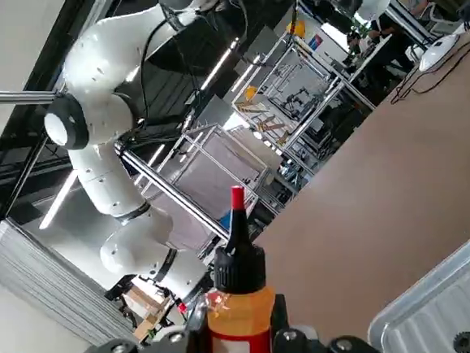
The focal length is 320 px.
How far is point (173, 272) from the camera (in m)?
0.810
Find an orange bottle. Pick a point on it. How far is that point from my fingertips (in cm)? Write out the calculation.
Where the fingertips would meet: pixel (243, 306), depth: about 15.6 cm
Orange bottle: pixel (240, 298), depth: about 12.6 cm
Ahead = object depth - fingertip depth = 12.6 - 15.6 = -3.0 cm
Right of the fingertips: about 0.0 cm
Down from the fingertips: about -1.3 cm
Total distance = sqrt(ahead^2 + right^2 + down^2) = sqrt((-3.0)^2 + 0.0^2 + (-1.3)^2) = 3.3 cm
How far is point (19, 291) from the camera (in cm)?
337.3
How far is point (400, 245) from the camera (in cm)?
45.7
